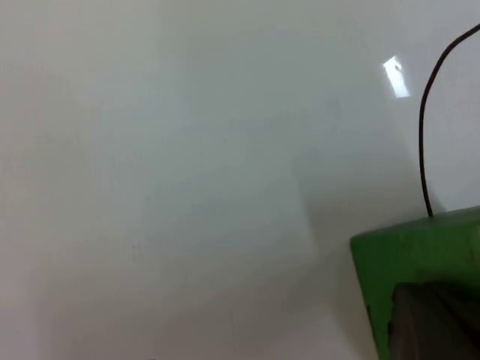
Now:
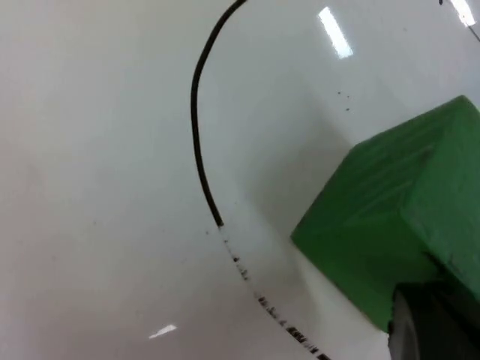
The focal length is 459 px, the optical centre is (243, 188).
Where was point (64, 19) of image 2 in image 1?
[330, 38]
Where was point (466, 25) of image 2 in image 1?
out of view
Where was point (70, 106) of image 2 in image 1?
[329, 111]
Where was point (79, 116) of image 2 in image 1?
[334, 120]
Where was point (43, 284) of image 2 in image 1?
[304, 251]
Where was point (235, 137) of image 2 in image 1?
[441, 158]
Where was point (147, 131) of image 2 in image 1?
[379, 141]
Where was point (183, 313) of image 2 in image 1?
hidden
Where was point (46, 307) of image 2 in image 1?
[305, 271]
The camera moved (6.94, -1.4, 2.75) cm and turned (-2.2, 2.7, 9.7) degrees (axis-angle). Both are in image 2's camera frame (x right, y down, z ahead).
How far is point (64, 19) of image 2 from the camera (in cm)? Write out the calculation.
In image 1: (330, 38)
Lens distortion: small
Without the rotation = (330, 38) rotated by (2.2, -2.7, -9.7) degrees = (281, 9)
Shift in x = 281 - 64 = 217 px
Pixels from centre = 281 - 243 = 38 px
Depth = (focal length * move right - pixels from centre * move ahead) / shift = (459 * 6.94 - 38 * 2.75) / 217 = (3185.46 - 104.5) / 217 = 3080.96 / 217 = 14.2 cm
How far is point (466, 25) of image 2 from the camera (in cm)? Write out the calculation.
In image 1: out of view, so can't triangulate
Depth by eye ~ 23.1 cm
